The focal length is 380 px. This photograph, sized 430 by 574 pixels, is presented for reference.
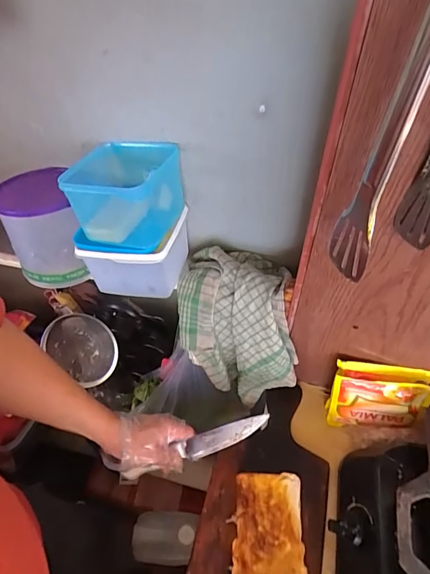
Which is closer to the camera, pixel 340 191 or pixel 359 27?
pixel 359 27

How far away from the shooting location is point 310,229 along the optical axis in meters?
0.418

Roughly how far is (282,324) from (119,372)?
1.810 ft

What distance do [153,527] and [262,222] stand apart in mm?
822

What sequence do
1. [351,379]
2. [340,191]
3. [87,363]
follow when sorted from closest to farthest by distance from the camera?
[340,191] < [351,379] < [87,363]

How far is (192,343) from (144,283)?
118mm

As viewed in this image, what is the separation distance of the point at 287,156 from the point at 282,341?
0.268 metres

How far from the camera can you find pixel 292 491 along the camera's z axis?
21.58 inches

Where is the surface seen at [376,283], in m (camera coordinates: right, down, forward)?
(0.188, -0.004, 0.443)

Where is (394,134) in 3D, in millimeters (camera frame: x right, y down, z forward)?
(115, -98, 243)

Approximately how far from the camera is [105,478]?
1.123m

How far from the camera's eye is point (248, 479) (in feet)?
1.849

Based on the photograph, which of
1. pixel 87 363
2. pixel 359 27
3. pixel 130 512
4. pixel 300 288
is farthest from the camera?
pixel 130 512

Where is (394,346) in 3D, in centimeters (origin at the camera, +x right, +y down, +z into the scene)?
(25.4, 8.4, 53.6)

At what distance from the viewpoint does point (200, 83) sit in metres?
0.399

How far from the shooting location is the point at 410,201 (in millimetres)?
342

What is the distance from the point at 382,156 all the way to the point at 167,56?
24.9 centimetres

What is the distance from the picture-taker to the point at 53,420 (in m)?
0.499

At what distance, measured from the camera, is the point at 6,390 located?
46.2 cm

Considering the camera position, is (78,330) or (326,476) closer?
(326,476)

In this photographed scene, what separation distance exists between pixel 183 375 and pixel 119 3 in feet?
1.907

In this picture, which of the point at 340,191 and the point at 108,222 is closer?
the point at 340,191

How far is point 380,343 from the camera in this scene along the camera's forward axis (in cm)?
54.5
